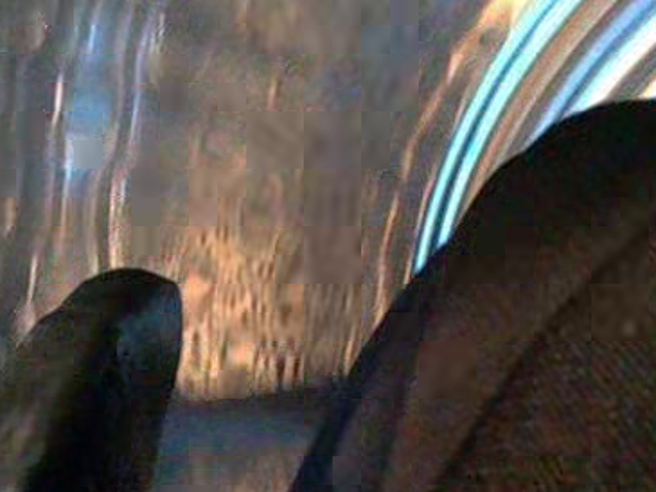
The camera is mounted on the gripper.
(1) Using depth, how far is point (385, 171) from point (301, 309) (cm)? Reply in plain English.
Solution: approx 10cm
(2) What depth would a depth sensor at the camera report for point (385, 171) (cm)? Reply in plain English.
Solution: 47cm, roughly.
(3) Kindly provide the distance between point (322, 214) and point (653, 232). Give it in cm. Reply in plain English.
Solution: Roughly 38cm in a straight line.
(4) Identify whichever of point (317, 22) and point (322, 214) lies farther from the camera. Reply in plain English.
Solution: That's point (322, 214).
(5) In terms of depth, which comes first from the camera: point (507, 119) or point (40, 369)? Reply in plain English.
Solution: Point (40, 369) is the nearer one.
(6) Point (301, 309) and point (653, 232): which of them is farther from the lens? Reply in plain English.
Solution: The more distant is point (301, 309).
